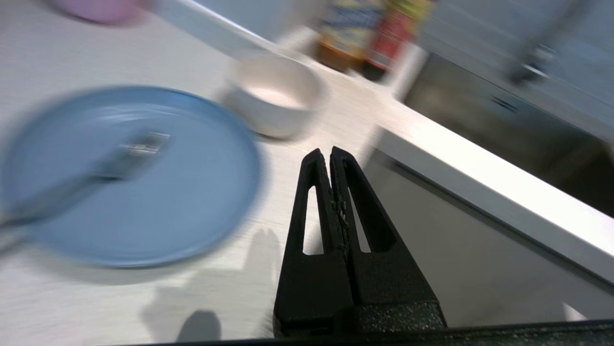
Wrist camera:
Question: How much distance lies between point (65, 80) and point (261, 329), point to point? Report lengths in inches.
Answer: about 12.7 inches

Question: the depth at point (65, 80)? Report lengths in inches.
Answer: about 12.9 inches

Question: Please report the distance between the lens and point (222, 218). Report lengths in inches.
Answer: about 10.2 inches

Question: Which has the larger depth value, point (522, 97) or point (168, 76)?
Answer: point (522, 97)

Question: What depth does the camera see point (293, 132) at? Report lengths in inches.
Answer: about 14.3 inches

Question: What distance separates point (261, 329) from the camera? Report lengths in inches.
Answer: about 8.6 inches

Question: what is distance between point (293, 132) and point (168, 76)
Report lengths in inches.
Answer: about 6.6 inches

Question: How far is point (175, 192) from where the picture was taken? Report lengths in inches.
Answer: about 10.5 inches

